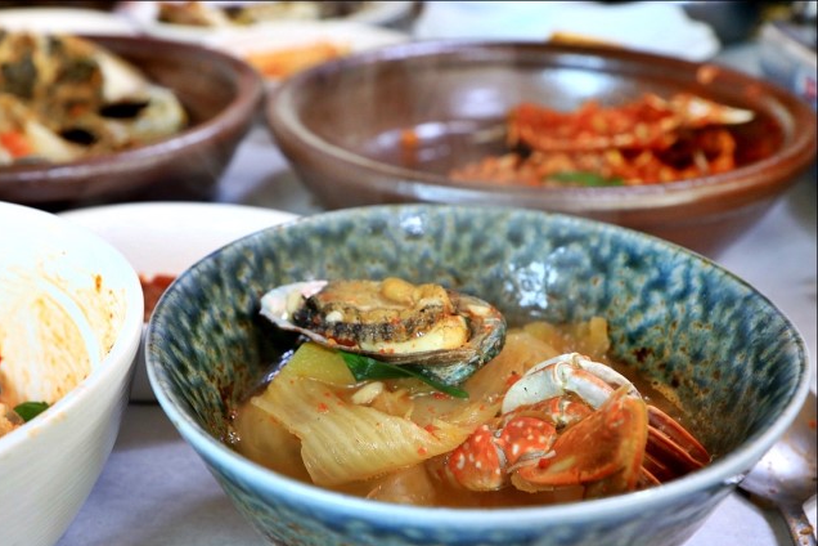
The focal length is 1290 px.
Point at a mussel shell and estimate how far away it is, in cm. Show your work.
Position in the image: (422, 359)
Endpoints: (260, 310), (499, 349)
Span in pixels = √((499 − 260)² + (349 − 310)²) = 242 px
Actual span ≈ 6.5 cm
Depth = focal length × actual span / span in pixels = 1290 × 6.5 / 242 = 34.6 cm
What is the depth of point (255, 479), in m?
0.281
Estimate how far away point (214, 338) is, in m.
0.351
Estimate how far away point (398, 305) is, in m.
0.355
